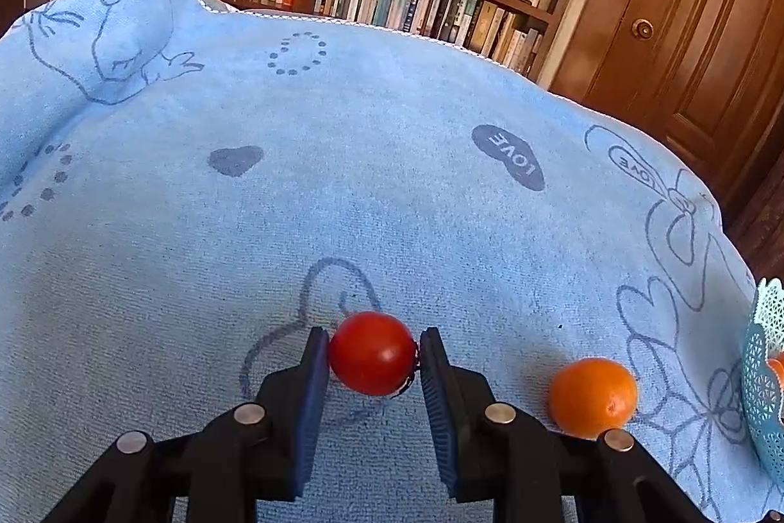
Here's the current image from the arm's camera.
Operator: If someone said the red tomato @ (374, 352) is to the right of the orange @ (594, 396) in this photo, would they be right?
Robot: No
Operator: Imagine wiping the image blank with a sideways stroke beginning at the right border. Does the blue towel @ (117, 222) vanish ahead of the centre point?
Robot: No
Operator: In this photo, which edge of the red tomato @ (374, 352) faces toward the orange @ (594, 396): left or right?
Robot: Right
